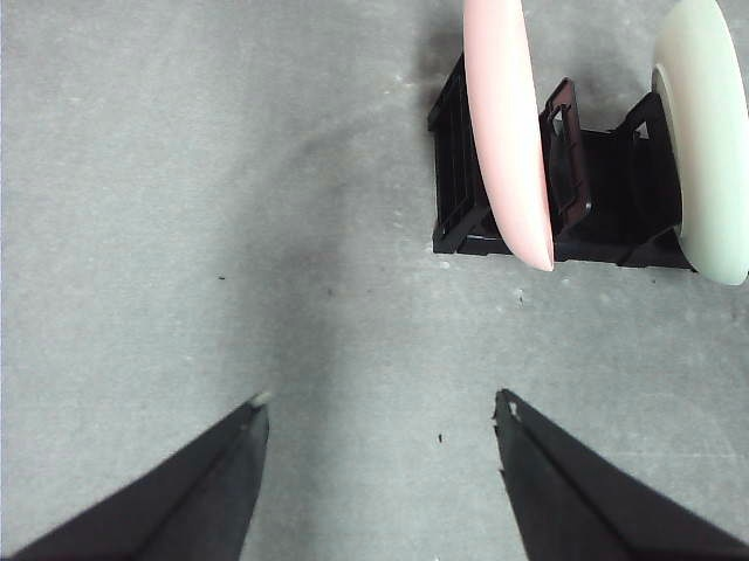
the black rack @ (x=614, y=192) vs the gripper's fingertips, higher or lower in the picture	Higher
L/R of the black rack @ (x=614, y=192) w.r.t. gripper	Right
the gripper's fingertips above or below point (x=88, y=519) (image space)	Above
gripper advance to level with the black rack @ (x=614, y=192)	12.9 in
